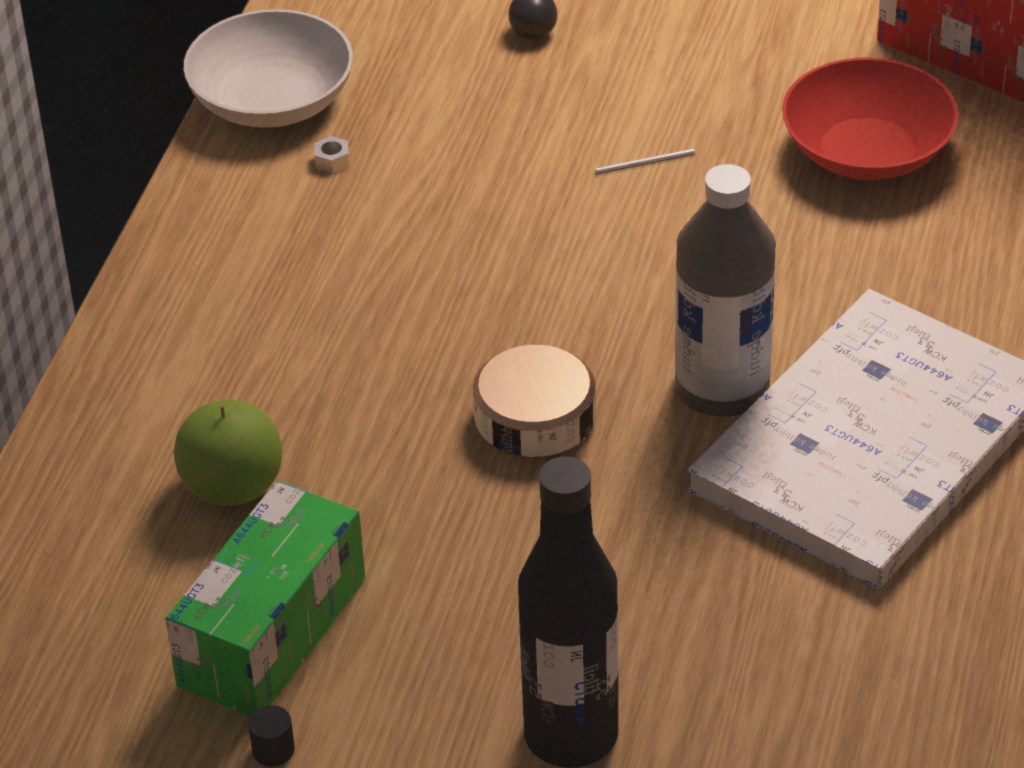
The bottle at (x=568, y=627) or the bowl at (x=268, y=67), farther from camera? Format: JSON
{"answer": "bowl"}
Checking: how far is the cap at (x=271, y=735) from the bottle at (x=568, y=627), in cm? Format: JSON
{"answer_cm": 21}
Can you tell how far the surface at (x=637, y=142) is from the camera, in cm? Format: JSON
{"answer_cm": 231}
